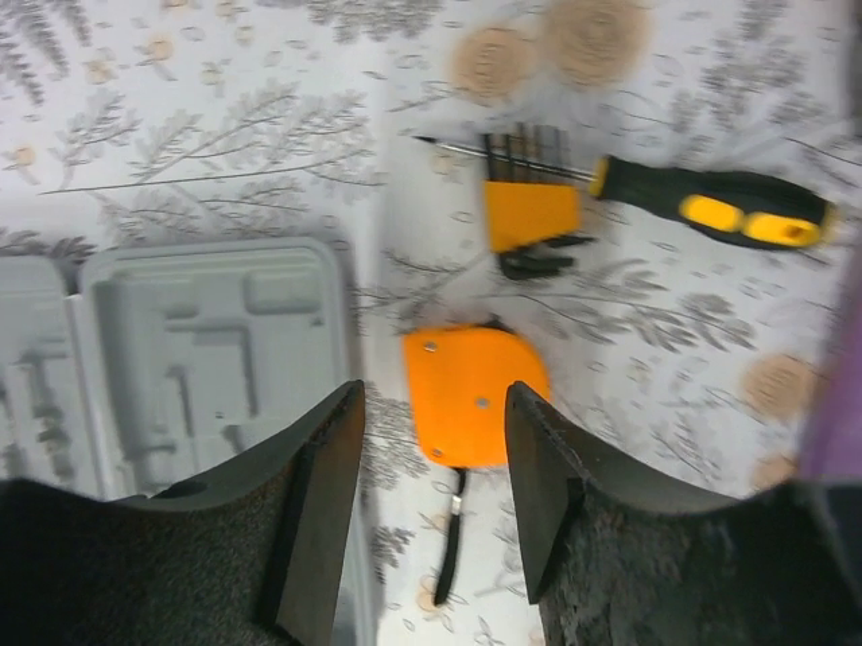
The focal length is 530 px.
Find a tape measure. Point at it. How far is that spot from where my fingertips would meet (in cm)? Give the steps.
Where the fingertips would meet: pixel (433, 395), depth ≈ 14.9 cm
Tape measure: pixel (473, 395), depth ≈ 21.3 cm
Forward = object depth - fingertip depth = 21.3 - 14.9 = 6.4 cm
Right of the fingertips ≈ 1.6 cm
Down from the fingertips ≈ 0.8 cm
Distance = sqrt(forward^2 + right^2 + down^2) = sqrt(6.4^2 + 1.6^2 + 0.8^2) = 6.6 cm
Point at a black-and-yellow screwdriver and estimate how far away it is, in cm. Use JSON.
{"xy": [715, 207], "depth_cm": 18.6}
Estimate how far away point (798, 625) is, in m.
0.035
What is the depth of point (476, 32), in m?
0.209
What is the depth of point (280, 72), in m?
0.224
